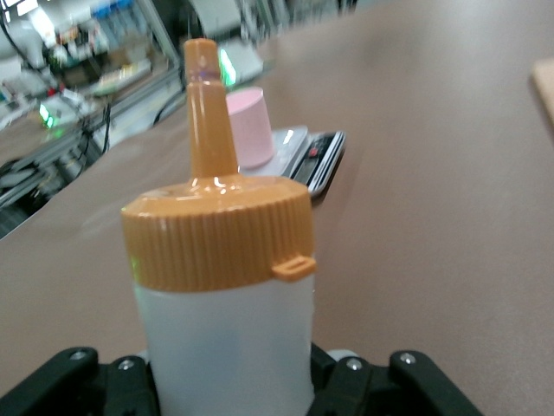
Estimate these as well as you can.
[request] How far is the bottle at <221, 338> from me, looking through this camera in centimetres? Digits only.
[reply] 9.2
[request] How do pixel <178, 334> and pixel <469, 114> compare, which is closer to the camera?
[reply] pixel <178, 334>
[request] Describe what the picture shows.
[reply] A translucent white squeeze bottle with an orange nozzle cap sits between black gripper fingers above a brown surface, with a pink object and a phone-like device behind it and a cluttered workspace in the background.
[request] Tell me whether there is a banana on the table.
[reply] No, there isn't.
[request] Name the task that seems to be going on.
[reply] Gripping or moving a squeeze bottle.
